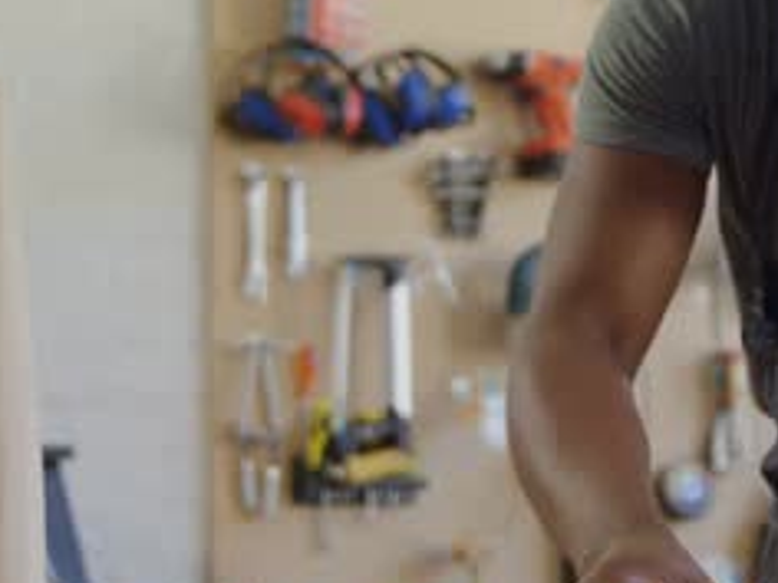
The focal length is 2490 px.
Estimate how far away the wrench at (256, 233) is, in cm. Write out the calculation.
Edges: (254, 163), (256, 302)
Physical span across the view ≈ 29.1 cm
Apparent span = √((256 - 254)² + (302 - 163)²) = 139 px
Depth = focal length · physical span / apparent span = 2490 · 29.1 / 139 = 521.3 cm
